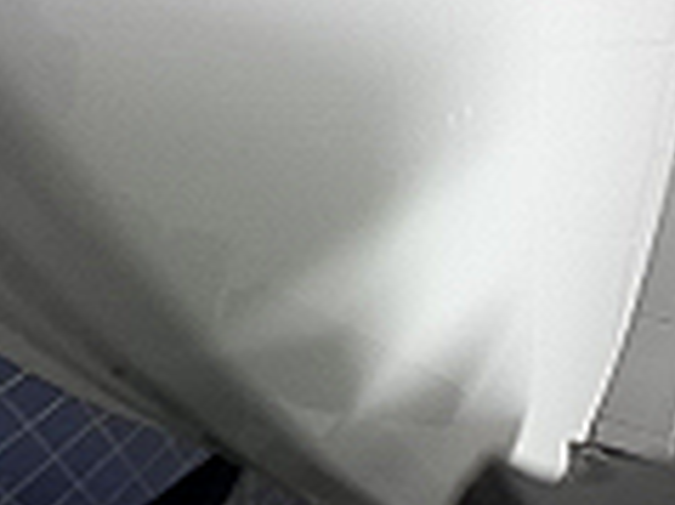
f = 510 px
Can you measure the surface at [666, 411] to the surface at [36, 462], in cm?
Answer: Approx. 67.2 cm
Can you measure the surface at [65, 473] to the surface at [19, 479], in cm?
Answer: Approx. 4.9 cm
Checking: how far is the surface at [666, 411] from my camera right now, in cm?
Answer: Approx. 53.0 cm
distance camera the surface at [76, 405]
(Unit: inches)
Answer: Approx. 22.1 in
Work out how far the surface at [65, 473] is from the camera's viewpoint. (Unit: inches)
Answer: Approx. 22.2 in
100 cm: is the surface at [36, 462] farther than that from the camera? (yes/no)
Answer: No
